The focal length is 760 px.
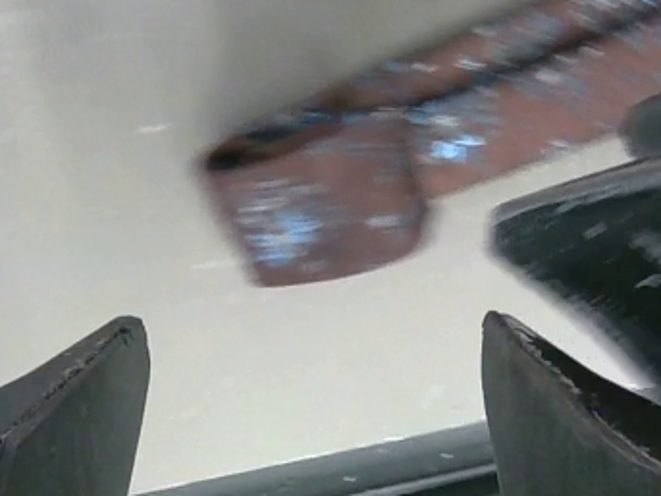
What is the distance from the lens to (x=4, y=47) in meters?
0.227

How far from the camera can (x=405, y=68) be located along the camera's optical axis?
0.246m

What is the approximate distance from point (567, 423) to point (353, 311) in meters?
0.184

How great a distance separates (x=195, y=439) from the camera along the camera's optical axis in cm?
29.3

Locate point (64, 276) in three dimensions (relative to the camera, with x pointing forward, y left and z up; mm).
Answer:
(259, 93, -10)

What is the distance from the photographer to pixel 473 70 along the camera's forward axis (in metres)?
0.247

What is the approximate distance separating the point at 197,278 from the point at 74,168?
0.057 meters

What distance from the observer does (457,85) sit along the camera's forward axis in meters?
0.248

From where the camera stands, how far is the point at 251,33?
0.237m

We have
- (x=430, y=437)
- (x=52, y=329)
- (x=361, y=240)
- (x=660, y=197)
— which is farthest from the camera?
(x=430, y=437)

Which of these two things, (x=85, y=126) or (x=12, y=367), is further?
(x=12, y=367)

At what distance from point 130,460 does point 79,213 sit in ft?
0.439

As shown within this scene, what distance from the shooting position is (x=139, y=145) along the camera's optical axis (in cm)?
24.5

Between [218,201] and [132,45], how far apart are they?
6.0 centimetres

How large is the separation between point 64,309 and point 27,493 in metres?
0.184

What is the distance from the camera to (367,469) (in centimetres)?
31.5

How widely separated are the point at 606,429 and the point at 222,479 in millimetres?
240

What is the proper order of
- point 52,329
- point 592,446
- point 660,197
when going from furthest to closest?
point 52,329 > point 660,197 > point 592,446

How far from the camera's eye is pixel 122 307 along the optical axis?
26.7cm

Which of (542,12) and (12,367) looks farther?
(12,367)

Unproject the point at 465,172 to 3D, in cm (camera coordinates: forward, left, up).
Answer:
(25.3, -4.5, 2.5)

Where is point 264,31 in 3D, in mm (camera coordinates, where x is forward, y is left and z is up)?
(237, 21, 68)
